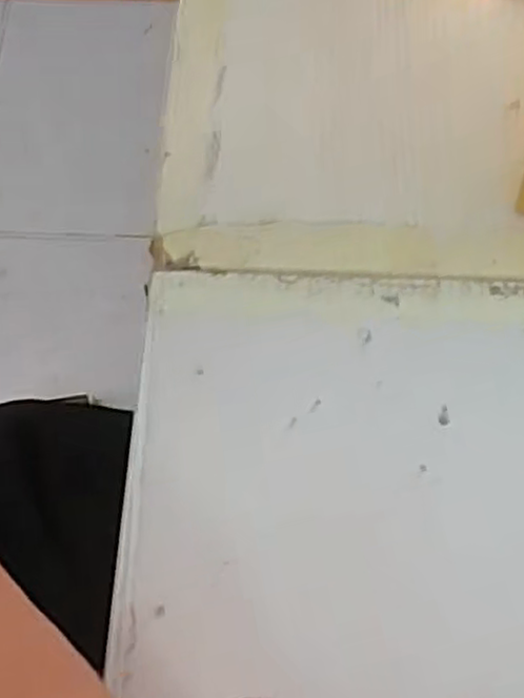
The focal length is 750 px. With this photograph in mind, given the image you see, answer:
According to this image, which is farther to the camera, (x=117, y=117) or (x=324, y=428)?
(x=117, y=117)

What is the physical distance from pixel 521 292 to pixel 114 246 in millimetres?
919

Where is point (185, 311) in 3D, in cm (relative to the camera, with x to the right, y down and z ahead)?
(-3.2, -1.6, 31.3)

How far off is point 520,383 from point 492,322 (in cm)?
2.7

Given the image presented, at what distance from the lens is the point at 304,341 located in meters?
0.307

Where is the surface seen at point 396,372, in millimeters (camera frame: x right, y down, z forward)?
(54, 9, 302)

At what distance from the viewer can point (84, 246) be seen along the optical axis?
1.168 meters

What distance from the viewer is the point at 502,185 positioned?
32.2cm

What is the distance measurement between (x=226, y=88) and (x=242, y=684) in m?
0.249

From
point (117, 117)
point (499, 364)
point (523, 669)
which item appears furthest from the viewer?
point (117, 117)

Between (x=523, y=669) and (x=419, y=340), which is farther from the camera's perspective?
(x=419, y=340)

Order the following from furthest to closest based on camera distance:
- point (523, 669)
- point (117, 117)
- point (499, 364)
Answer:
1. point (117, 117)
2. point (499, 364)
3. point (523, 669)

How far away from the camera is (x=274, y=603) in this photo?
28.2 centimetres

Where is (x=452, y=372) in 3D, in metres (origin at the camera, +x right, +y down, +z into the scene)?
(0.077, 0.009, 0.300)

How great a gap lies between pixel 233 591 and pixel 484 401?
4.74 inches

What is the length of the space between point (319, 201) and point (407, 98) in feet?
0.231

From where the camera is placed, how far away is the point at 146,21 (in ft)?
4.244

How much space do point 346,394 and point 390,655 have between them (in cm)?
9.4

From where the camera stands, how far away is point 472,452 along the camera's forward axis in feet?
0.961

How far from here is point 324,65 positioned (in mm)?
350

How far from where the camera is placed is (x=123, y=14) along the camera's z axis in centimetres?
132.2

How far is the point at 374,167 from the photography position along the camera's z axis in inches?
12.99
